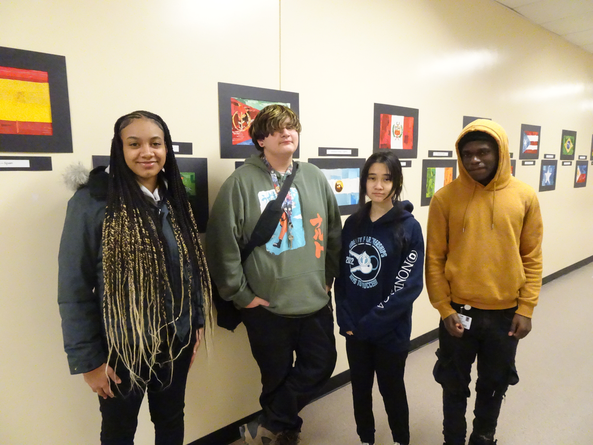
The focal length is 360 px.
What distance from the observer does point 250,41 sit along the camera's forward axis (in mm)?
1742

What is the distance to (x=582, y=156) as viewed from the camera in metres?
4.76

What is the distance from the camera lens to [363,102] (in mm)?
2270

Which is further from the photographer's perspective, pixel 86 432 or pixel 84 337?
pixel 86 432

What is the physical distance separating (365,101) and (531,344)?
7.90 feet

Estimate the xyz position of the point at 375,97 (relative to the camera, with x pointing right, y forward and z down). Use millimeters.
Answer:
(520, 2338, -817)

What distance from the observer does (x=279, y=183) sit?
157 centimetres

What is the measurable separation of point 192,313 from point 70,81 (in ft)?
3.22

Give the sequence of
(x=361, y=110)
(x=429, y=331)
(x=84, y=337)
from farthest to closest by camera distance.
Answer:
(x=429, y=331) → (x=361, y=110) → (x=84, y=337)

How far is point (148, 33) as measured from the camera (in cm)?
147

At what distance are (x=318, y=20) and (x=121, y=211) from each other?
154 centimetres

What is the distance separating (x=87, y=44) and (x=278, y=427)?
184 centimetres

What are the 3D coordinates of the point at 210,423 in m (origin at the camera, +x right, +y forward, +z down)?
(-0.45, 1.87, 1.06)

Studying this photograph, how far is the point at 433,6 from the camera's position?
2578mm

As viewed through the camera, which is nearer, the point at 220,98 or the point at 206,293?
the point at 206,293

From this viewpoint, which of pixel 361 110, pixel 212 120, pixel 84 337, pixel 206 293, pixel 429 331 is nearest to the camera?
pixel 84 337

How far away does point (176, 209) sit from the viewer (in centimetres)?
133

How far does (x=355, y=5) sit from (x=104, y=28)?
145 centimetres

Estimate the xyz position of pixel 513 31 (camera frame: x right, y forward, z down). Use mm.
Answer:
(2017, 3316, -1776)

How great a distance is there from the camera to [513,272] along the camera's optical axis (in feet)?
4.86

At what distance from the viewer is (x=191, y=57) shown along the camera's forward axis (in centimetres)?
158

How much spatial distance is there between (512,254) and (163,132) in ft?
4.77
